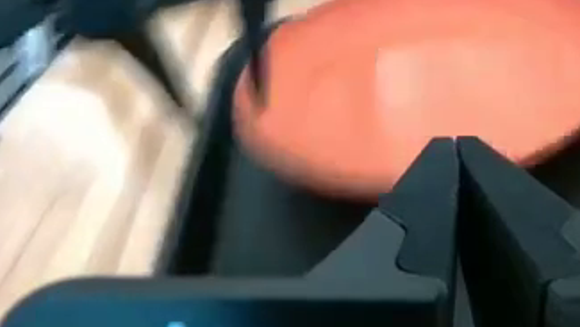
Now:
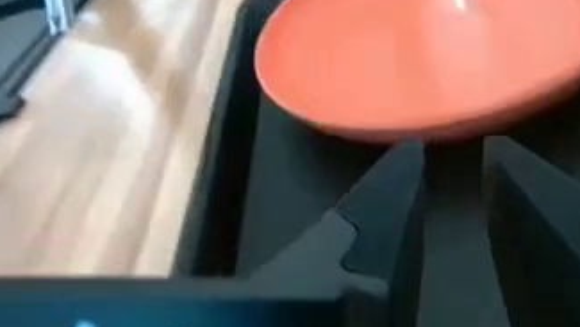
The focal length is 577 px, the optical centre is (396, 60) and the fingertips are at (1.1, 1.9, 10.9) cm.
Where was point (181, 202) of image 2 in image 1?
[150, 252]
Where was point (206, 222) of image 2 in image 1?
[178, 269]
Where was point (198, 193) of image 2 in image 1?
[171, 241]
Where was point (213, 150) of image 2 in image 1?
[186, 201]
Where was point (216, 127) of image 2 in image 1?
[190, 178]
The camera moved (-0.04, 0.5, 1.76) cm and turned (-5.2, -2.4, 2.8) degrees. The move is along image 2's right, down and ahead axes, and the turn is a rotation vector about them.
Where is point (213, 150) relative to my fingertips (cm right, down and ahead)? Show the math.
Same point in image 1: (186, 201)
Lens distortion: small
Corrected for the turn = (186, 201) rotated by (5.2, 2.4, -2.8) degrees = (222, 154)
Shift in x = 222 - 213 = 9 px, too small to triangulate
Depth by eye: about 31.4 cm
Right of the camera = (x - centre x) * depth / focal length = (213 - 396) * 31.4 / 577 = -10.0 cm
Down from the camera = (y - centre y) * depth / focal length = (150 - 60) * 31.4 / 577 = 4.9 cm
From the fingertips = (right, down, depth) - fingertips = (-10.0, 4.9, 31.4) - (1.1, 1.9, 10.9) = (-11.1, 3.0, 20.5) cm
Would the fingertips close on that exact spot? no
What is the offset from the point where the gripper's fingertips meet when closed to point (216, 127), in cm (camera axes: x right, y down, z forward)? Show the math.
Same point in image 1: (190, 178)
Lens distortion: small
Corrected for the turn = (190, 178) rotated by (5.2, 2.4, -2.8) degrees = (224, 132)
Shift in x = 224 - 216 = 8 px, too small to triangulate
Depth by eye: about 33.2 cm
Right of the camera = (x - centre x) * depth / focal length = (216 - 396) * 33.2 / 577 = -10.4 cm
Down from the camera = (y - centre y) * depth / focal length = (127 - 60) * 33.2 / 577 = 3.9 cm
From the fingertips = (right, down, depth) - fingertips = (-10.4, 3.9, 33.2) - (1.1, 1.9, 10.9) = (-11.5, 2.0, 22.3) cm
Would the fingertips close on that exact spot? no
